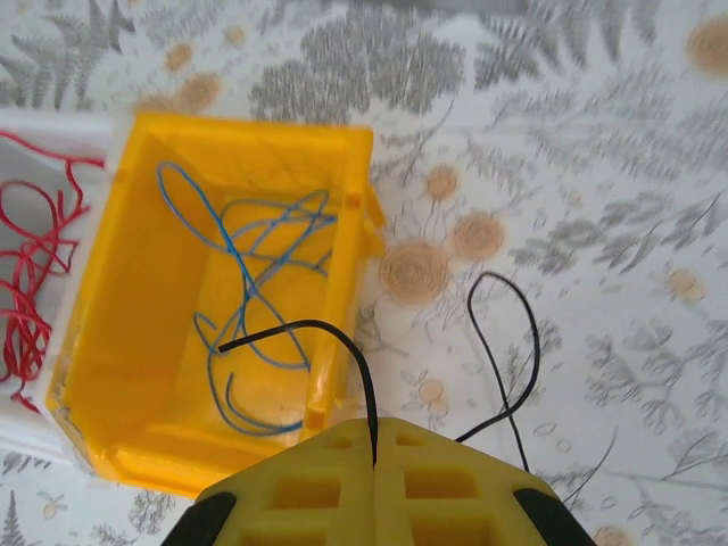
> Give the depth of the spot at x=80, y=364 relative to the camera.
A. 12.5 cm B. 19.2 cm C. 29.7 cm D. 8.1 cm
B
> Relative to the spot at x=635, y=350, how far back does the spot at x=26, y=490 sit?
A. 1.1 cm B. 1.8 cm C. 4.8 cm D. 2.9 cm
C
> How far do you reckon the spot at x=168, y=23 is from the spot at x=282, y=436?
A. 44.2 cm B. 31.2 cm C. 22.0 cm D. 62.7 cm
B
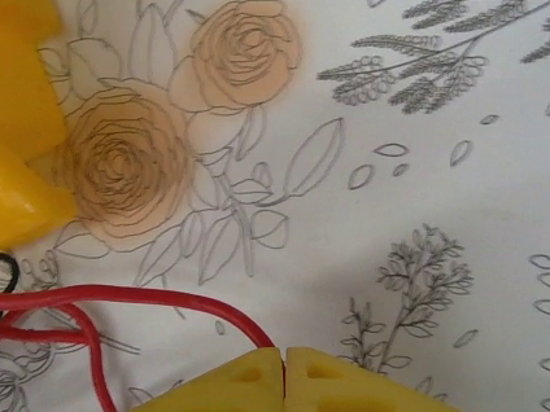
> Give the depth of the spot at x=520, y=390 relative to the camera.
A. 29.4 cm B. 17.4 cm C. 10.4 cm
C
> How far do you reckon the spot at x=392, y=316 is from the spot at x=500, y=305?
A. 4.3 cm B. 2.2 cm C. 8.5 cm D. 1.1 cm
B
